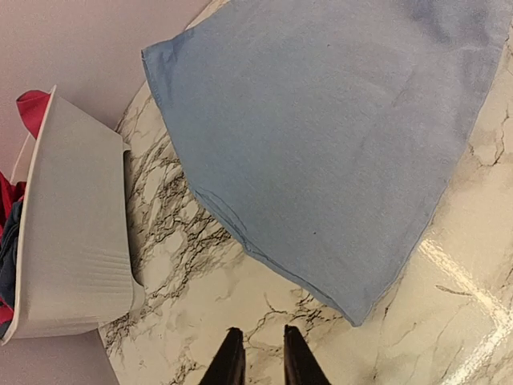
Determine whether the blue cloth at (319,118) is positioned to the right of the gripper in the frame. (Y/N) -> Y
What's the spacing between the jaw tips and the white basket at (75,284)? Reply in plain English. -> Around 9.4 inches to the white basket at (75,284).
What is the remaining forward travel for the fingers to reach the bright red garment at (33,102)? Reply in plain English. -> About 10.2 inches along the axis.
